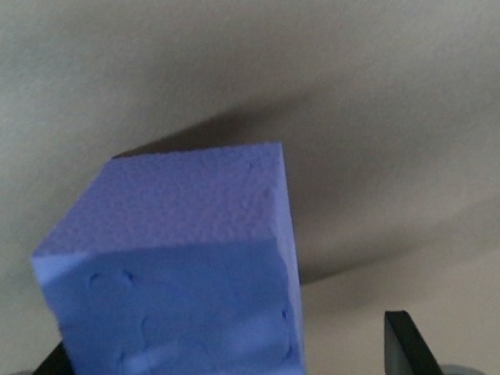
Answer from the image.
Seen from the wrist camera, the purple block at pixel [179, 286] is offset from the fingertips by 1.2 centimetres to the left.
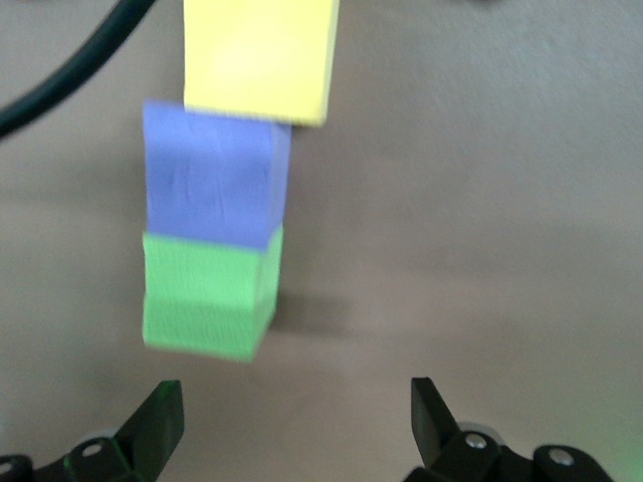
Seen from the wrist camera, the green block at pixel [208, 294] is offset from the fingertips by 4.5 centimetres to the left.
